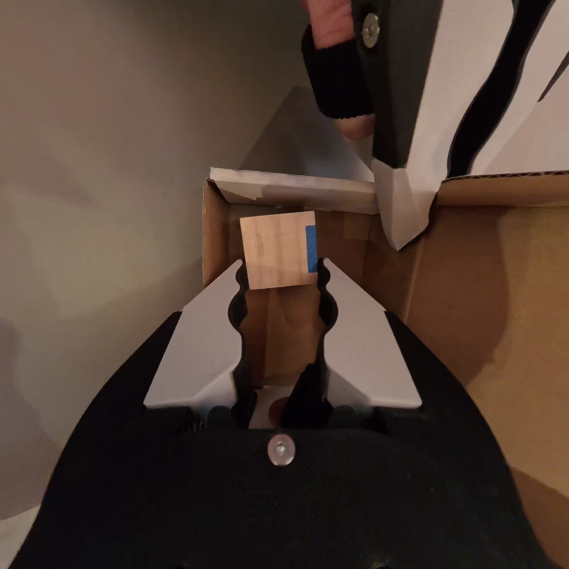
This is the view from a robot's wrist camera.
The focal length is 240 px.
Which object, the spot at (1,106) or the spot at (567,360), has more distance to the camera? Reply in plain English. Answer: The spot at (1,106) is deeper.
How much farther than the spot at (360,477) is the spot at (85,227) from the camera? Reply in plain English. Answer: 10.8 cm more distance.
Could you tell me how far apart the spot at (1,106) and the spot at (25,137) really are? Reply in plain English. Answer: The distance is about 1.7 cm.
Does the spot at (25,137) lie beyond 33 cm of the camera? Yes or no? Answer: no
Determine the distance from the spot at (360,477) to the spot at (165,215). Reply in plain English. Answer: Somewhere around 16.6 cm.
Determine whether the spot at (343,249) is located at a distance greater than 8 cm from the camera. Yes or no? Answer: yes
